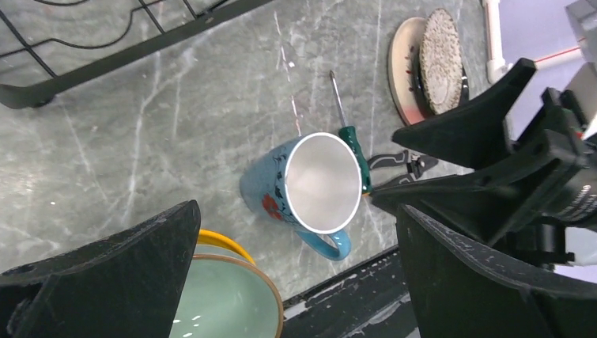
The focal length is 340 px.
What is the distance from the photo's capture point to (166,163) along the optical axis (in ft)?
1.011

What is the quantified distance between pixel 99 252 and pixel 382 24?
0.513 meters

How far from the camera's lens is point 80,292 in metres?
0.074

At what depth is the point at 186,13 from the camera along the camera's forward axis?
33.1 centimetres

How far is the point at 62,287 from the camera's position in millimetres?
69

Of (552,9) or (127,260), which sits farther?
(552,9)

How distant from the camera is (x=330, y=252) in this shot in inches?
12.61

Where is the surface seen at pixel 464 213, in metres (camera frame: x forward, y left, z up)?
(0.217, -0.108, -0.029)

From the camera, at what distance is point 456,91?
557 millimetres

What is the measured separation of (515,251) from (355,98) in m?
0.345

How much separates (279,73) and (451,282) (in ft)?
1.105

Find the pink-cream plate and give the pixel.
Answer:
(403,61)

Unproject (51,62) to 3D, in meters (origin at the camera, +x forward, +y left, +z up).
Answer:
(0.259, 0.184, 0.080)

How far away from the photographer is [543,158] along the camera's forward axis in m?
0.167

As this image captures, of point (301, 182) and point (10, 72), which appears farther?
point (301, 182)

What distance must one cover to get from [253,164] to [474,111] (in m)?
0.212

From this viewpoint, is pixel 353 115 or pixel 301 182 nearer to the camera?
pixel 301 182

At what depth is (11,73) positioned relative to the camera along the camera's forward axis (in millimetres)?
244
